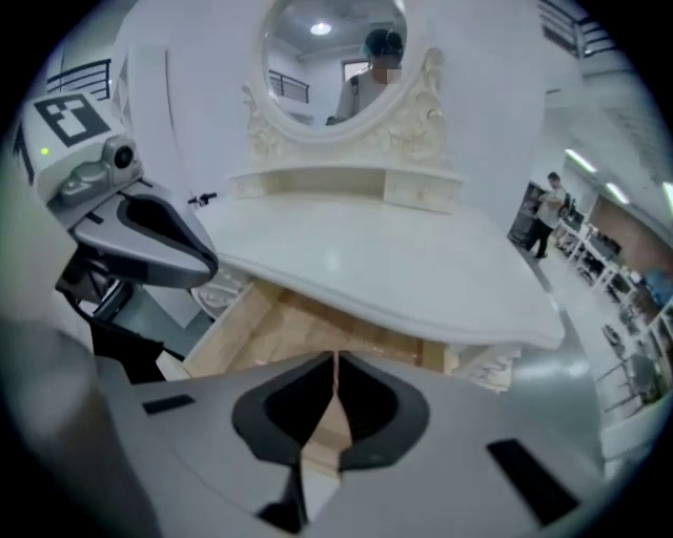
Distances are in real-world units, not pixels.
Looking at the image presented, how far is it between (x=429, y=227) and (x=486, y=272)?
0.13 metres

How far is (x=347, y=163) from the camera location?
332 millimetres

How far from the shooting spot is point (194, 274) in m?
0.09

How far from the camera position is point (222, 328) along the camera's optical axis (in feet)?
0.65

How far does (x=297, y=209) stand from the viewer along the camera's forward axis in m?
0.35

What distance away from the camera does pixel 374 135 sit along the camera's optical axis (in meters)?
0.35

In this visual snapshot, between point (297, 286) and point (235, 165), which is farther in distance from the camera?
point (235, 165)

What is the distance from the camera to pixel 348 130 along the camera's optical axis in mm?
357

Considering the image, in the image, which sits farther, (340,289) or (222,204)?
(222,204)

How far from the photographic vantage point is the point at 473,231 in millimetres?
260

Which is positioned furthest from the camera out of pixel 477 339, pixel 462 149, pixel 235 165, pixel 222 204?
pixel 235 165

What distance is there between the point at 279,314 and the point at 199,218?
0.44 meters

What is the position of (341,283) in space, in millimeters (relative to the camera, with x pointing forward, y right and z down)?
(165, 1, 13)

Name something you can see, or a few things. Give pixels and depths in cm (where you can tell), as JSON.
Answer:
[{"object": "drawer", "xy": [283, 314], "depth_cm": 29.8}, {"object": "oval mirror", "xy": [330, 63]}]

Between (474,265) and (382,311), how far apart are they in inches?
6.31

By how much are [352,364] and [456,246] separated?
0.786 ft

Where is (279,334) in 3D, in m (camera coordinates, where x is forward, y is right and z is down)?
(0.266, -0.110, 0.116)

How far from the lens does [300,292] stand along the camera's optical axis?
0.18 metres
